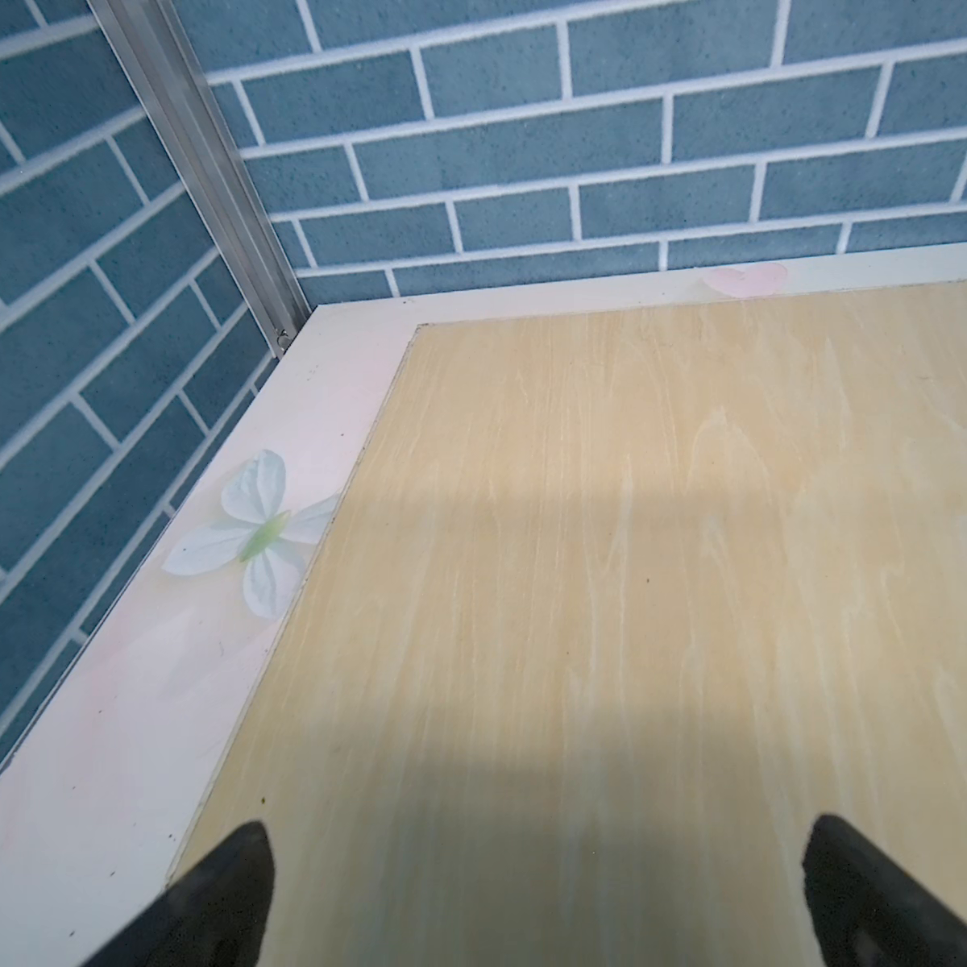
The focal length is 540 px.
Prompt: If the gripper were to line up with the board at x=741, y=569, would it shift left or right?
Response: Right.

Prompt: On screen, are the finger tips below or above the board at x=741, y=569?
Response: Below.

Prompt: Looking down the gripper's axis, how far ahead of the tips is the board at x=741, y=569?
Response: Approximately 10.3cm.

